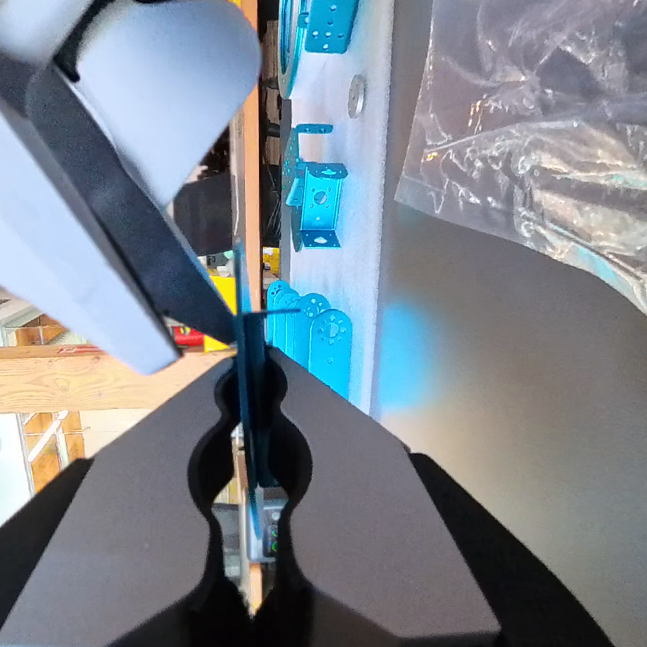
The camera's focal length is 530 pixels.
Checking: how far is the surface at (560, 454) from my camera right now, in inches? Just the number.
5.5
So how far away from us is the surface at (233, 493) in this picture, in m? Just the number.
2.549
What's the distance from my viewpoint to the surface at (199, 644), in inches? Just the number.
2.5
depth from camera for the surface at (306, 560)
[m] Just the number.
0.071
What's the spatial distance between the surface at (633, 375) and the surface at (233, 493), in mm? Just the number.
2634
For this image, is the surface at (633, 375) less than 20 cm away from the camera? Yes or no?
Yes
